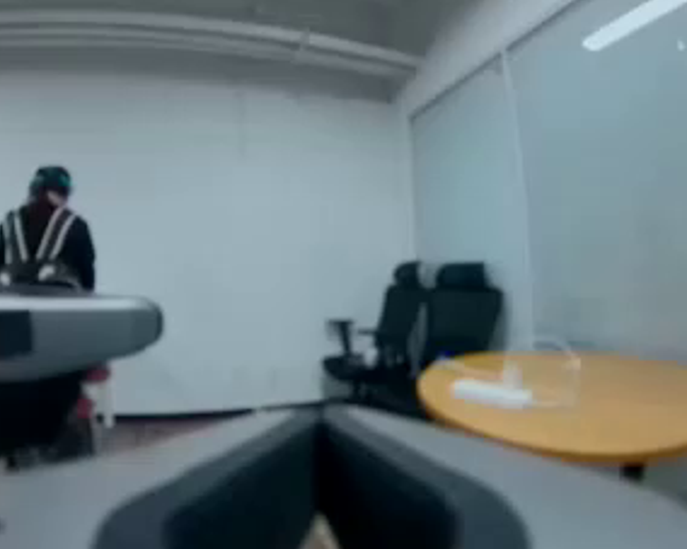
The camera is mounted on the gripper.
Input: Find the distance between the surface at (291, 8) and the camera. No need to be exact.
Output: Somewhere near 2.5 meters.
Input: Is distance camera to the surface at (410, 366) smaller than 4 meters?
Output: yes
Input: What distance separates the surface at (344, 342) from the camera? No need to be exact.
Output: Somewhere near 2.8 meters.
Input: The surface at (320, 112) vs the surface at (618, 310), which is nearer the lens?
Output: Should be the surface at (618, 310).
